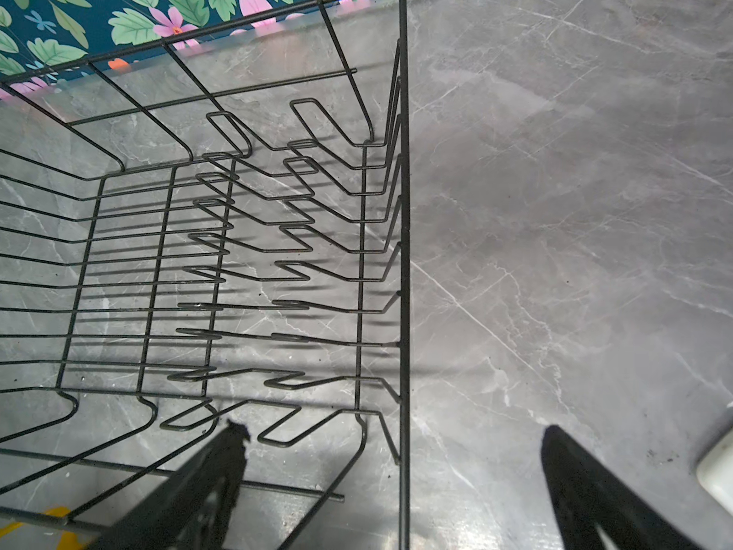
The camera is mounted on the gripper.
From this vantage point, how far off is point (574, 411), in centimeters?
About 22.3 centimetres.
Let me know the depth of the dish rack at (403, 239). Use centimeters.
About 17.0 centimetres.
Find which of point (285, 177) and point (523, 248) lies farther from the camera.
Point (285, 177).
